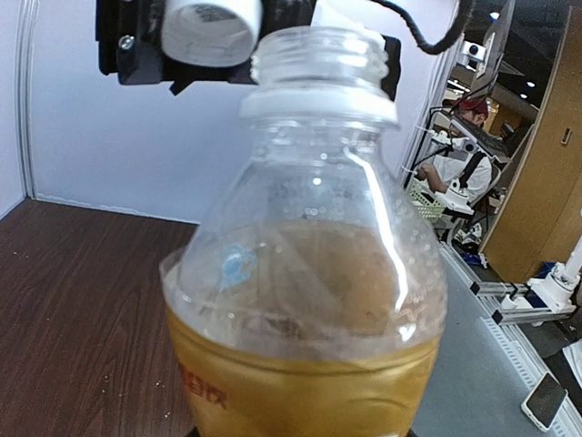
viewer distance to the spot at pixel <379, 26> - 0.57 meters
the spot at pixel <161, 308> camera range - 0.46 meters
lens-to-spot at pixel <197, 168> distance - 0.68 meters
